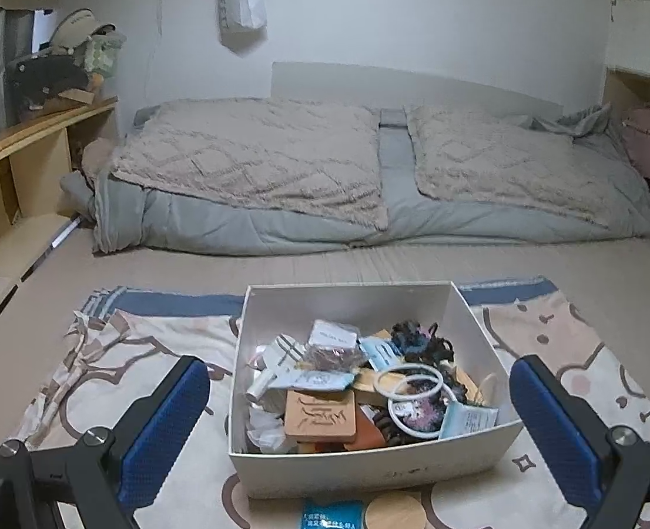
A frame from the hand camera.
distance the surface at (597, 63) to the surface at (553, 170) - 73 cm.
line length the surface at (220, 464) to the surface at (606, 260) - 106 cm.
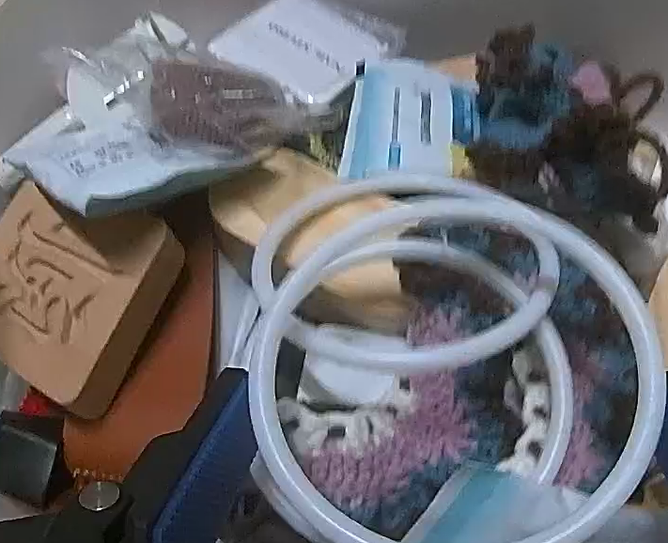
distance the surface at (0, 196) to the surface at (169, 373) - 13 cm.
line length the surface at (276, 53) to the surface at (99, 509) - 20 cm.
